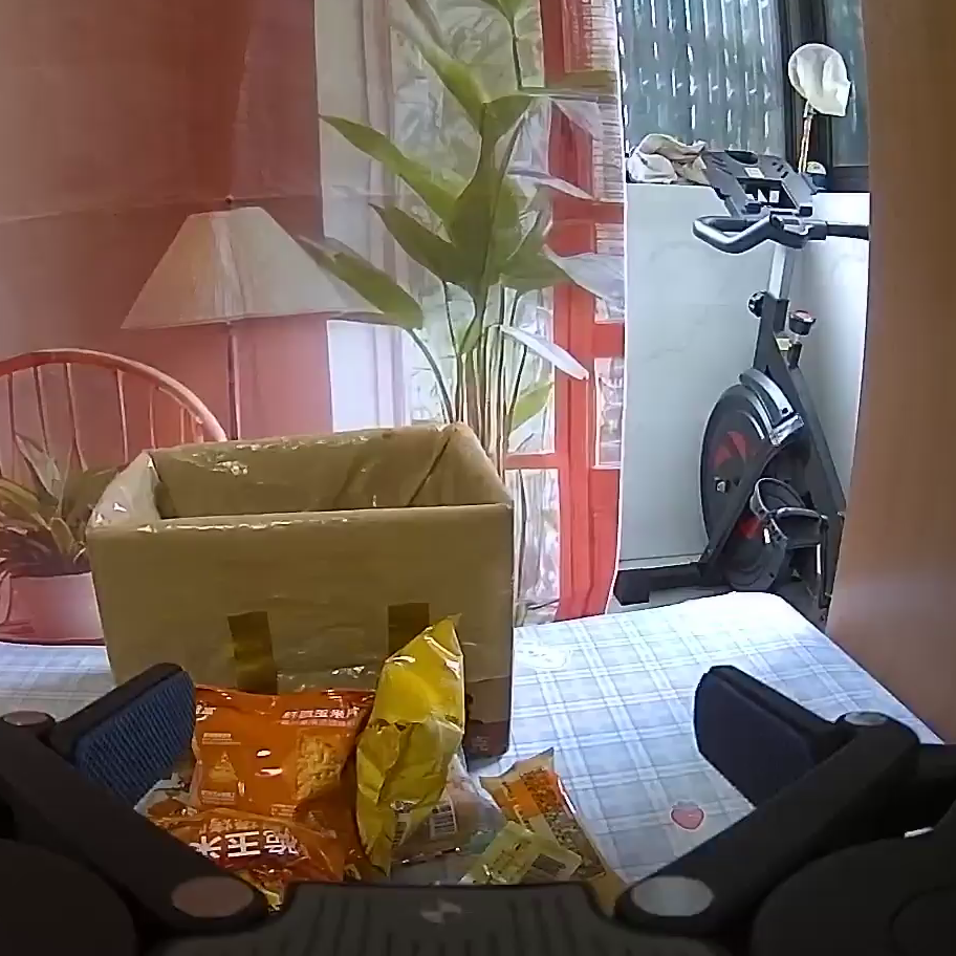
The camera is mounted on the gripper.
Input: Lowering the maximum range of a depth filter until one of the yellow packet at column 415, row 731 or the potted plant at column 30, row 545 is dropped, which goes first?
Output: the potted plant
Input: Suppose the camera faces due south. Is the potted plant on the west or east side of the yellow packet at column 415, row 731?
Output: east
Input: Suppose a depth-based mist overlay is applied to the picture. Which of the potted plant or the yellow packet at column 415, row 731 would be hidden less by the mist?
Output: the yellow packet
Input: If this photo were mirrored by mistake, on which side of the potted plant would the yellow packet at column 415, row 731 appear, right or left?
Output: left
